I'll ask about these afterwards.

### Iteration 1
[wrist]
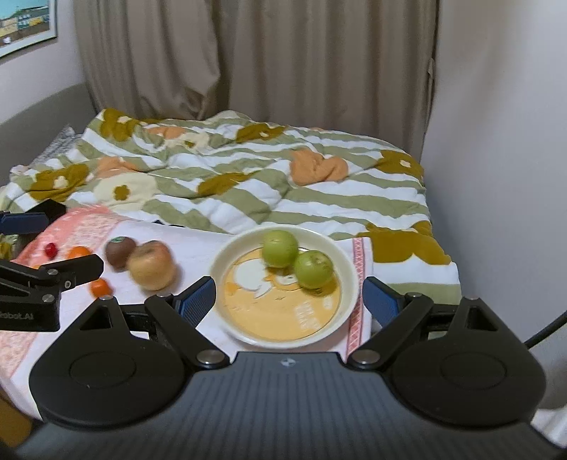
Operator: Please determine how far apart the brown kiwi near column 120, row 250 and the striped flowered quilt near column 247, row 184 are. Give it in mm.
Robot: approx. 494 mm
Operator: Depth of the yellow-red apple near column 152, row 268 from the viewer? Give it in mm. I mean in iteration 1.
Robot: approx. 316 mm

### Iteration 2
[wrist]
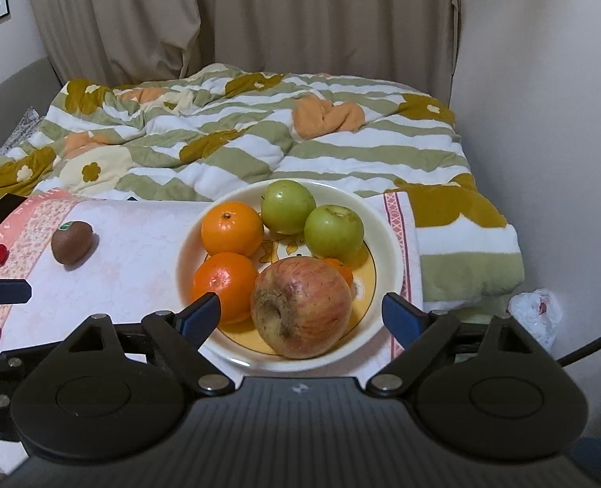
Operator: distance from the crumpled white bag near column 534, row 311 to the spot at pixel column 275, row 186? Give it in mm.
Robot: approx. 610 mm
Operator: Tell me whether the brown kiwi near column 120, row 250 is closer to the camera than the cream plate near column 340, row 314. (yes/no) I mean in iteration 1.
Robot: no
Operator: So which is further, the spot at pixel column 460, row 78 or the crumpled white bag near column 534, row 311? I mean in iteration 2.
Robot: the spot at pixel column 460, row 78
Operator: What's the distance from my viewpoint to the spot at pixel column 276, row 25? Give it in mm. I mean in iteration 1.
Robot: approx. 1094 mm
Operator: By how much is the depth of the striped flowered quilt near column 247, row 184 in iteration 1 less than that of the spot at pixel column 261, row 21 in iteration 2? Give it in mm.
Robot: 233 mm
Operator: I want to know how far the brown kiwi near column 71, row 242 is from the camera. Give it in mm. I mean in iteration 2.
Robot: approx. 273 mm
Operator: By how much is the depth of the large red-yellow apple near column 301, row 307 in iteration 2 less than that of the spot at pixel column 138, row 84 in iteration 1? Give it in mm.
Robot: 1087 mm
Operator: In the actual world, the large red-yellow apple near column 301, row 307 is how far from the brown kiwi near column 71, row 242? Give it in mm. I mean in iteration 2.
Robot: approx. 291 mm
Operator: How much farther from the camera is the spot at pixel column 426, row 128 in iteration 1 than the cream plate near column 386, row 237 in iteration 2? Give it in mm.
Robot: 899 mm
